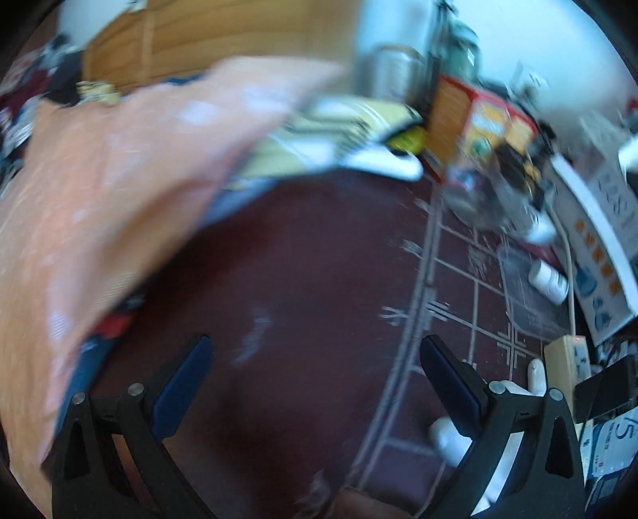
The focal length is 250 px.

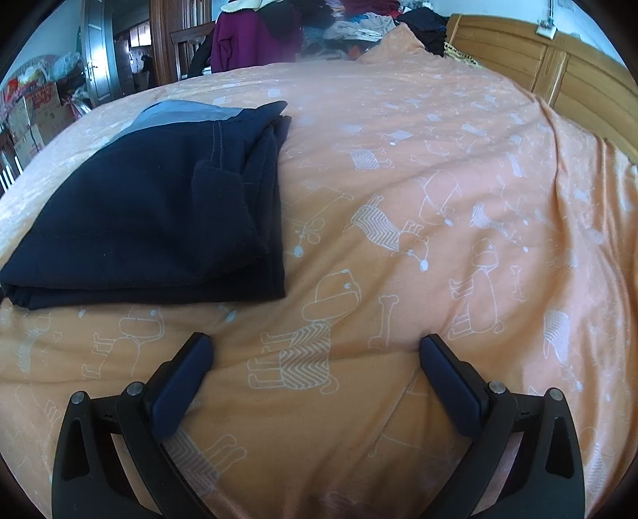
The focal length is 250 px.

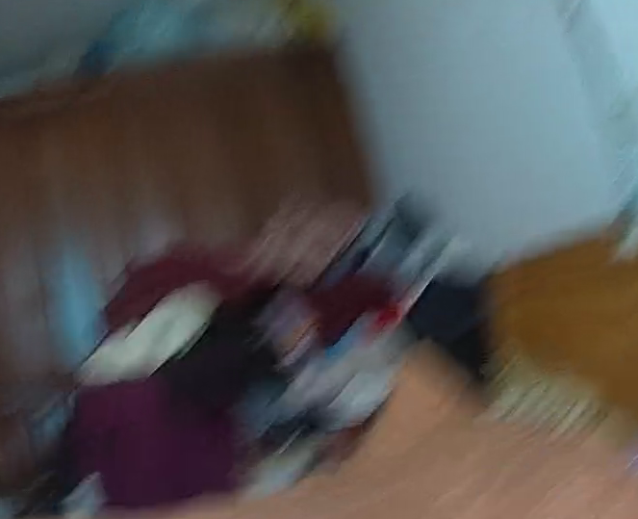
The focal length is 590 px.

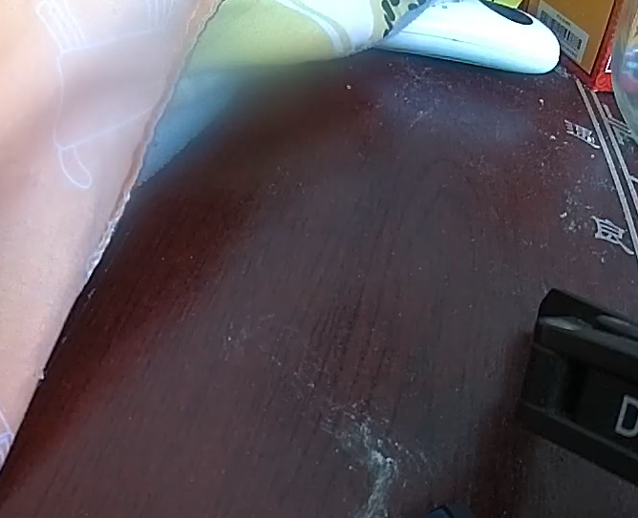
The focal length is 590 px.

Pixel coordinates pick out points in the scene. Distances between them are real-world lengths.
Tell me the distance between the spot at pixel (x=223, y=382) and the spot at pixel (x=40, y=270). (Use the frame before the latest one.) 96.5 cm
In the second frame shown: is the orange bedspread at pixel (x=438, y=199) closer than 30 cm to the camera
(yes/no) Yes
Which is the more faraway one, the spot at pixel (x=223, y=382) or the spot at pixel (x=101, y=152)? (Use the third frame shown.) The spot at pixel (x=101, y=152)
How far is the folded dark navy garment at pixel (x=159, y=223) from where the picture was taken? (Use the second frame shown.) 10.8 cm
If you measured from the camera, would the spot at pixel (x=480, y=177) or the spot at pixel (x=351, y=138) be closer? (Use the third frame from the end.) The spot at pixel (x=480, y=177)
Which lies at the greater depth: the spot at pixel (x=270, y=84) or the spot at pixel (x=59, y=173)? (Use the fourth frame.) The spot at pixel (x=270, y=84)
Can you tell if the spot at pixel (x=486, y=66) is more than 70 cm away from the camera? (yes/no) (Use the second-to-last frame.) Yes
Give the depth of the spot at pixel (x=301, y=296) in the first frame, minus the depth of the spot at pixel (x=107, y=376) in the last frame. 6.6 cm
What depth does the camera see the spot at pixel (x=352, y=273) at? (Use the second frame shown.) 11.6 cm
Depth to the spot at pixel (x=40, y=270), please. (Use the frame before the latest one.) 218.0 cm
